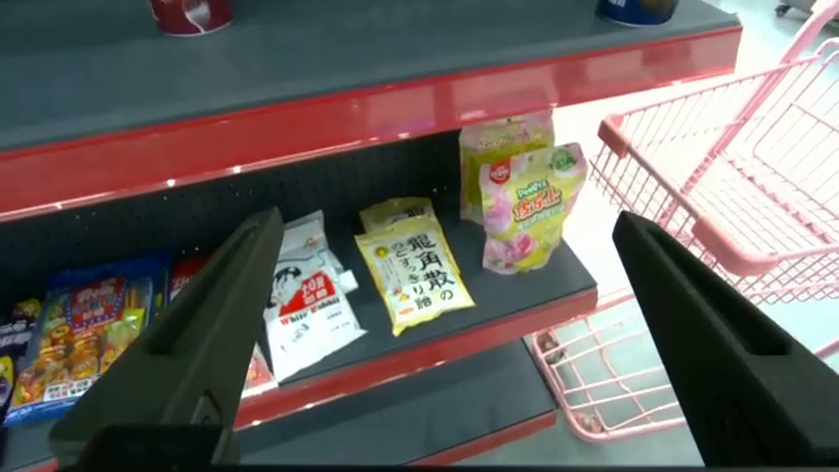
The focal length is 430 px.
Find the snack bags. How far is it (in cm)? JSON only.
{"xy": [416, 269], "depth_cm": 67.6}
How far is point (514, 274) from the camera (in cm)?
70.8
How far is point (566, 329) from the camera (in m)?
1.156
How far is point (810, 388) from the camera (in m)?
0.072
